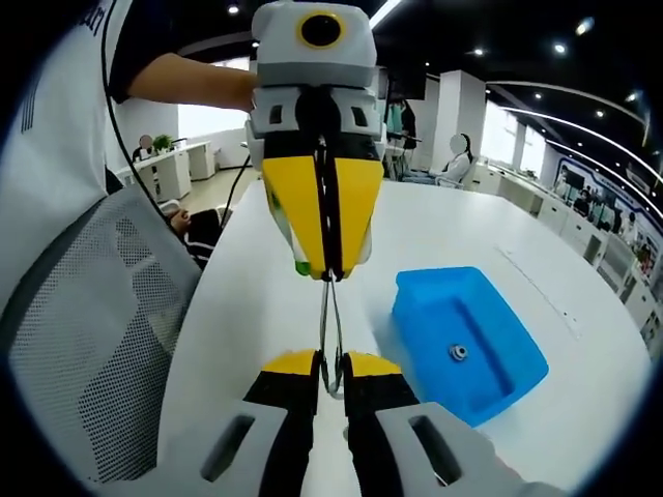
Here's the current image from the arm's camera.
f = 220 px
Input: The blue container seen at x=471, y=335 is how far from the camera, in centimeters? No need to be exact.
Output: 21cm
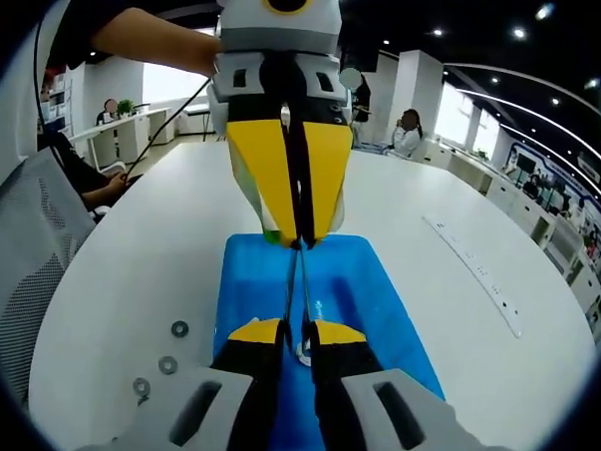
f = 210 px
Input: The spot at pixel x=219, y=262 is how far from the camera, in centimeters? No need to be exact.
Output: 21cm
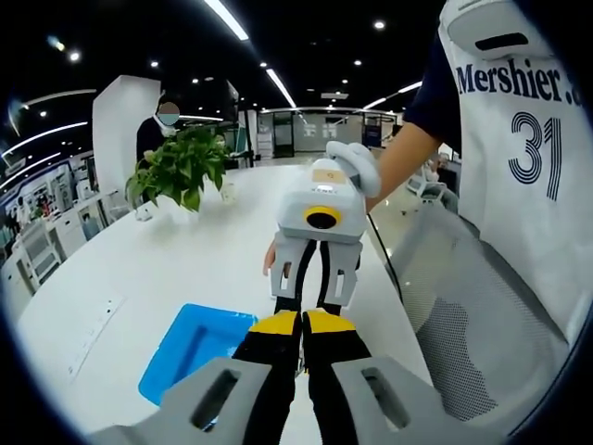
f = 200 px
Input: The spot at pixel x=457, y=165 is how far from the camera, in centimeters? No need to be exact.
Output: 275cm
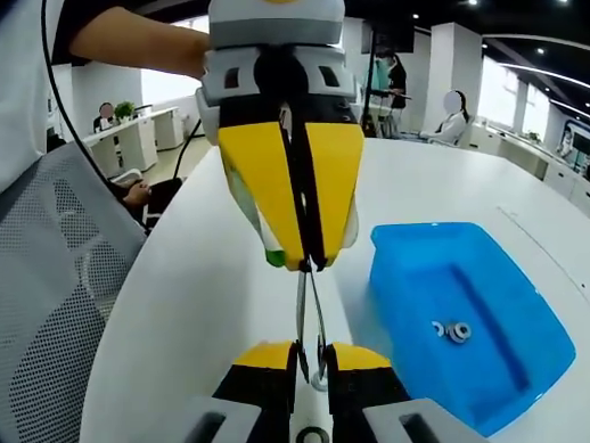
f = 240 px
Input: The spot at pixel x=380, y=173 is how far from the camera, in centimeters? No need to be exact.
Output: 44cm
